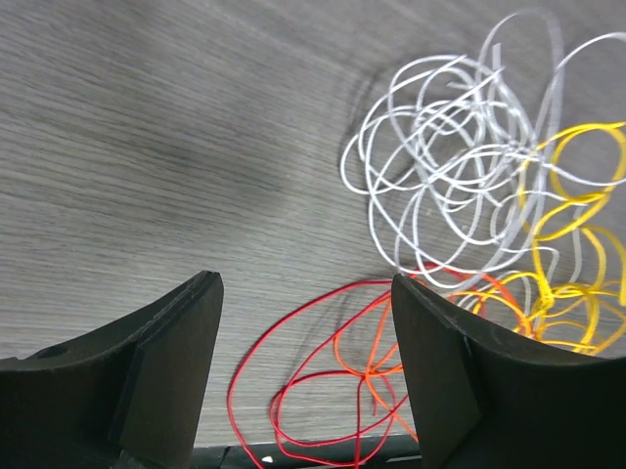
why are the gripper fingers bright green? they aren't green, they're black
which one is more distant the point at [400, 29] or the table at [148, 147] the point at [400, 29]
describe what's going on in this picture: two dark gripper fingers reach in from the bottom over a grey wood-grain surface. loose tangles of thin string or cord in white, yellow, orange and red lie along the right side and bottom. the left side of the surface is mostly empty.
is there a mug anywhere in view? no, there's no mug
